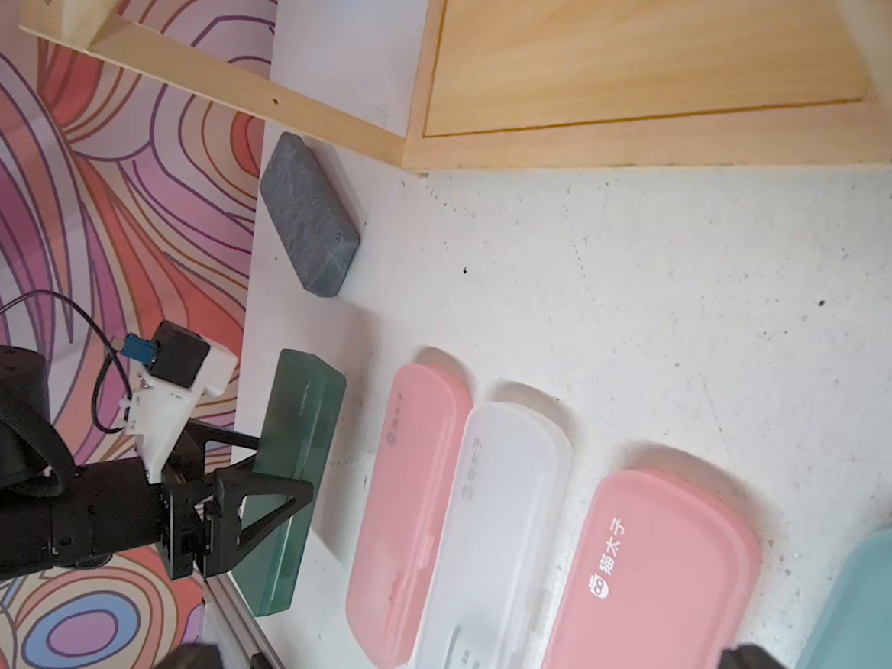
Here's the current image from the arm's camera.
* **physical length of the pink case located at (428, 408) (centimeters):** 22.1
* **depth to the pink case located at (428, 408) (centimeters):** 36.5
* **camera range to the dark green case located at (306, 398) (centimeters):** 40.9
